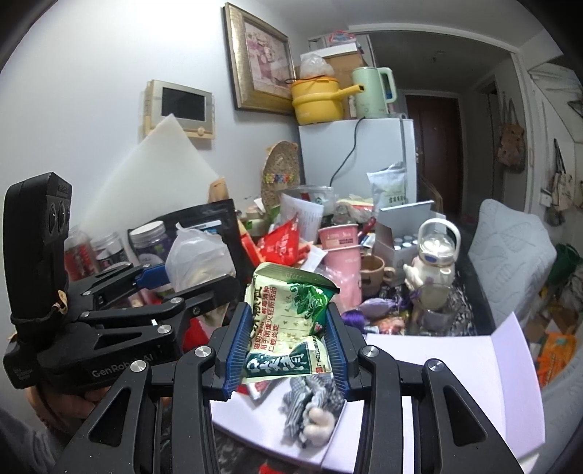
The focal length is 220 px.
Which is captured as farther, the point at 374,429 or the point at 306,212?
the point at 306,212

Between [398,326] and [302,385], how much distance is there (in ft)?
0.677

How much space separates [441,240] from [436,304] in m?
0.128

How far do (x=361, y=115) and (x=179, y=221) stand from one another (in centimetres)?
84.6

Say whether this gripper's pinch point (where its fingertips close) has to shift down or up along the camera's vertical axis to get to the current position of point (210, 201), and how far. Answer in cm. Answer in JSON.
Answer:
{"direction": "up", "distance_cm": 12.8}

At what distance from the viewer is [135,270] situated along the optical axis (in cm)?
15.5

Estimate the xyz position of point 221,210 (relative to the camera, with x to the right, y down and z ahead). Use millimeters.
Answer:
(-117, -67, 385)

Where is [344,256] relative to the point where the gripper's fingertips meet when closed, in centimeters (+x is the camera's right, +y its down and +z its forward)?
(10.9, -2.1, 29.7)

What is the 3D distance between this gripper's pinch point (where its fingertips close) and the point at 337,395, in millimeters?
211

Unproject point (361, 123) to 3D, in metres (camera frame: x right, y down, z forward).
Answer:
(0.307, -0.516, 0.786)

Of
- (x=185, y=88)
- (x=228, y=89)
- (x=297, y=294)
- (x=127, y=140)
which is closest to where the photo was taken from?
(x=297, y=294)

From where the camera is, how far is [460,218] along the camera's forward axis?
8.769 ft

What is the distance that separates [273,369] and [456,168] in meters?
3.950

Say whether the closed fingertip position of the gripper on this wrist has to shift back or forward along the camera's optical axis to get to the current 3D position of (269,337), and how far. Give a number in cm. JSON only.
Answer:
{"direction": "back", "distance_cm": 2.3}

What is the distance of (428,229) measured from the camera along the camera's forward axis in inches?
15.55

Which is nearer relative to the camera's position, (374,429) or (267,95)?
(374,429)

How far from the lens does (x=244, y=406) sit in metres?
0.285

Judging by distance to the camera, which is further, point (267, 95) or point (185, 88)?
point (267, 95)

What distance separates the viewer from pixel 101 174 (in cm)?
32.9

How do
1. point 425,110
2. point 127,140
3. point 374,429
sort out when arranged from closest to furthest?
point 374,429 → point 127,140 → point 425,110

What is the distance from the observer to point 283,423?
9.96 inches

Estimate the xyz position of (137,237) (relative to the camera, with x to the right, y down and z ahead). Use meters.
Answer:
(-0.221, -0.016, 0.278)

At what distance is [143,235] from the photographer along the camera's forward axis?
0.912 ft

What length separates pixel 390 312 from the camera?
0.389 meters

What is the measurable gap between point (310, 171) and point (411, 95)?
319.0 cm

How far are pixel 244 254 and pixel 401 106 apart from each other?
148.38 inches

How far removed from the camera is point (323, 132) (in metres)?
0.876
